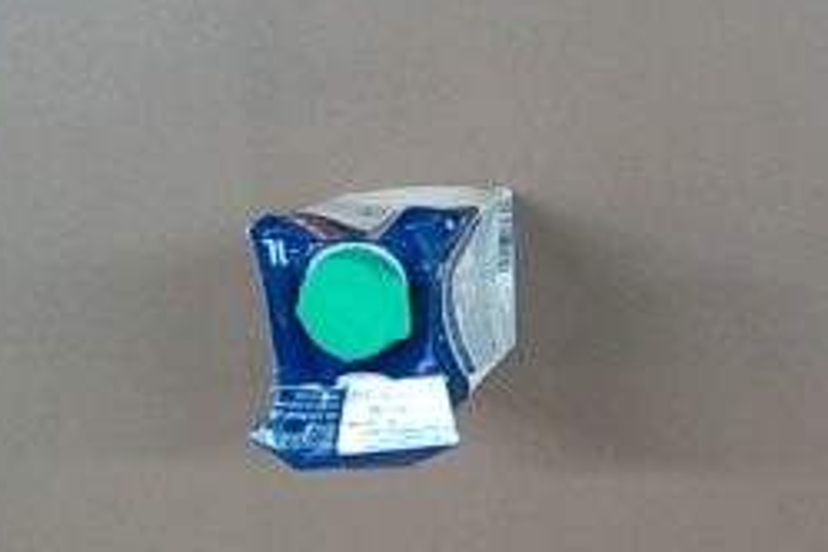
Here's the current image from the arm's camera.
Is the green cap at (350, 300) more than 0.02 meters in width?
Yes.
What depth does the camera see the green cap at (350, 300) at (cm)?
Roughly 37.3 centimeters.
